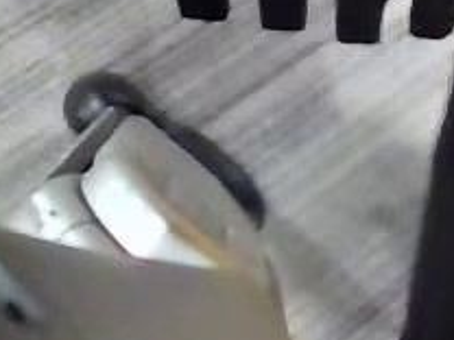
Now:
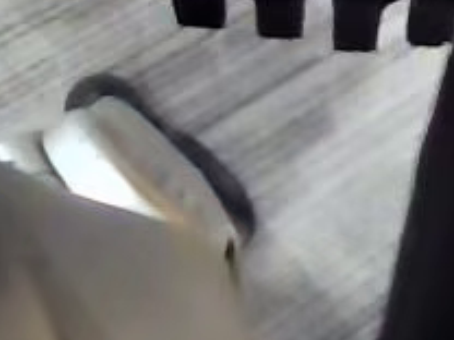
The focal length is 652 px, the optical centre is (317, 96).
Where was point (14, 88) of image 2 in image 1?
[11, 91]
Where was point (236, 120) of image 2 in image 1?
[240, 110]
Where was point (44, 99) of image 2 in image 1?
[43, 100]
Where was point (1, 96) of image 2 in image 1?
out of view
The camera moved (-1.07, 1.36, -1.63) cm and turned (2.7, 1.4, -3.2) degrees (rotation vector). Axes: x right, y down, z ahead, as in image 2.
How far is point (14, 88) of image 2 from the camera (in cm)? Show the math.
In image 1: (11, 91)
Lens distortion: small
With the camera's turn undone = (11, 91) rotated by (-2.7, -1.4, 3.2) degrees = (-9, 104)
Disparity in x = -9 - 14 = -23 px
Pixels from centre = -9 - 317 = -326 px
Depth = (focal length · move right - pixels from centre · move ahead) / disparity = (652 · (-1.07) - (-326) · (-1.63)) / (-23) = (-697.64 - 531.38) / (-23) = -1229.02 / (-23) = 53.4 cm
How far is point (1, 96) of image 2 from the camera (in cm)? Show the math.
In image 1: out of view, so can't triangulate
Depth ≈ 54.2 cm
